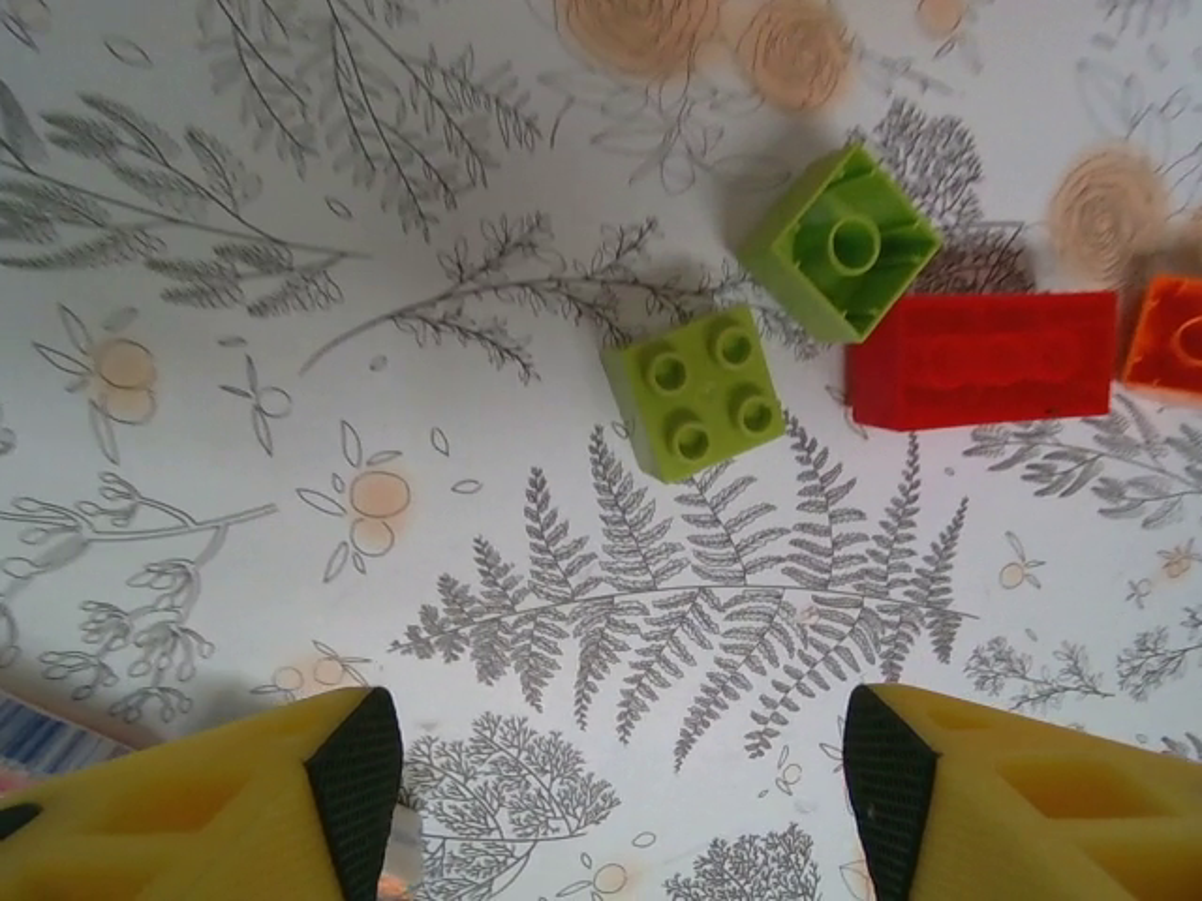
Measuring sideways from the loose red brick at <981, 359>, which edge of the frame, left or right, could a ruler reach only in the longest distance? left
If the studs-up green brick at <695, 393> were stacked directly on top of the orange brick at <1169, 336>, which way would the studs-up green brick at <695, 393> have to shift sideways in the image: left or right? right
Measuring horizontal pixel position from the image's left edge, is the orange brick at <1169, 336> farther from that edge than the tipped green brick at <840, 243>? yes
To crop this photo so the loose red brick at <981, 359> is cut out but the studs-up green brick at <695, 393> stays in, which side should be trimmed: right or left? right
